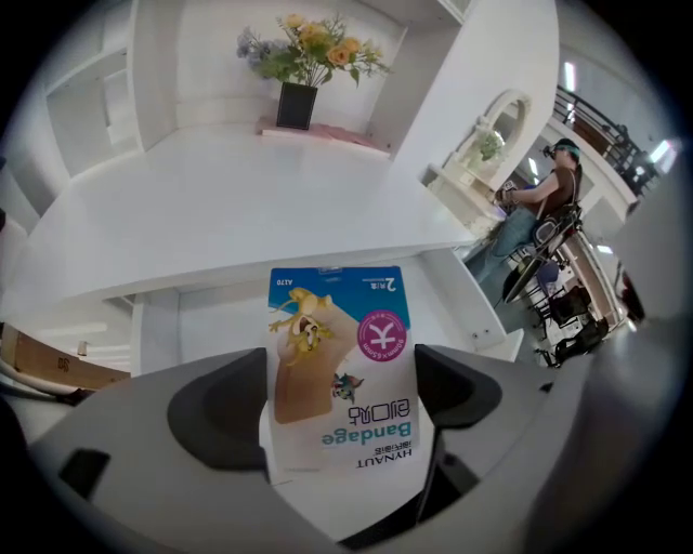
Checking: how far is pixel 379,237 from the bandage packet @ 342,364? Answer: Approximately 166 millimeters.
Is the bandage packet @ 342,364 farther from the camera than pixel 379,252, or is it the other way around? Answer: Pixel 379,252.
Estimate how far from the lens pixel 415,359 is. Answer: Approximately 88 millimeters.
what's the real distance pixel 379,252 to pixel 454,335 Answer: Approximately 277 millimeters.
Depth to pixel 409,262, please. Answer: Approximately 388 millimeters.
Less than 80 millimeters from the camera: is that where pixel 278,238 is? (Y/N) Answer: N.
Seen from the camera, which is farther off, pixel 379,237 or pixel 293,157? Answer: Pixel 293,157.
